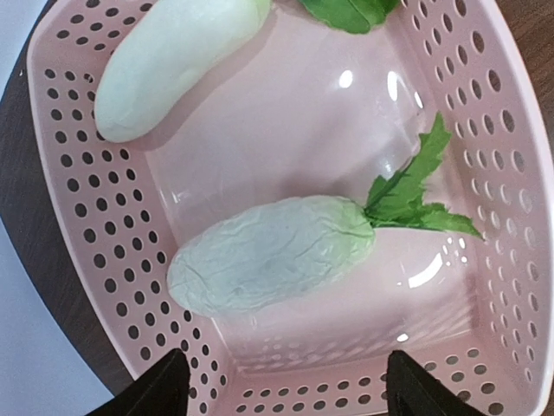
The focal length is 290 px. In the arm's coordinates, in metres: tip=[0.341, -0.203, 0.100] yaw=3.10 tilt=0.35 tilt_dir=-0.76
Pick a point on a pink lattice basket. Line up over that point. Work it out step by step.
Pink lattice basket: pixel (316, 110)
Going straight down, the gripper lands at: (325, 274)
Gap right in the picture: about -0.008 m
Gap up in the picture: about 0.099 m
Picture right, in the arm's axes = (cos(yaw), sin(yaw)) = (cos(3.10), sin(3.10)) = (-0.999, 0.042)
Picture up, in the arm's axes = (-sin(yaw), cos(yaw)) = (-0.042, -0.999)
Move = gap right * picture right + gap up * picture up = -0.008 * (-0.999, 0.042) + 0.099 * (-0.042, -0.999) = (0.004, -0.099) m
Goal = tip + move = (0.341, -0.203) + (0.004, -0.099) = (0.345, -0.302) m
Distance to move = sqrt(0.004^2 + (-0.099)^2) = 0.099 m
Lined up before moving (within 0.02 m)? 0.099 >= 0.02, so no
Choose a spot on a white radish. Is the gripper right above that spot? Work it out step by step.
White radish: pixel (183, 36)
Going straight down, the gripper lands at: (325, 274)
Gap right in the picture: about -0.063 m
Gap up in the picture: about 0.133 m
Picture right, in the arm's axes = (cos(yaw), sin(yaw)) = (cos(3.10), sin(3.10)) = (-0.999, 0.042)
Picture up, in the arm's axes = (-sin(yaw), cos(yaw)) = (-0.042, -0.999)
Move = gap right * picture right + gap up * picture up = -0.063 * (-0.999, 0.042) + 0.133 * (-0.042, -0.999) = (0.057, -0.136) m
Goal = tip + move = (0.341, -0.203) + (0.057, -0.136) = (0.398, -0.339) m
Distance to move = sqrt(0.057^2 + (-0.136)^2) = 0.147 m
Lined up (within 0.02 m)? 0.147 >= 0.02, so no
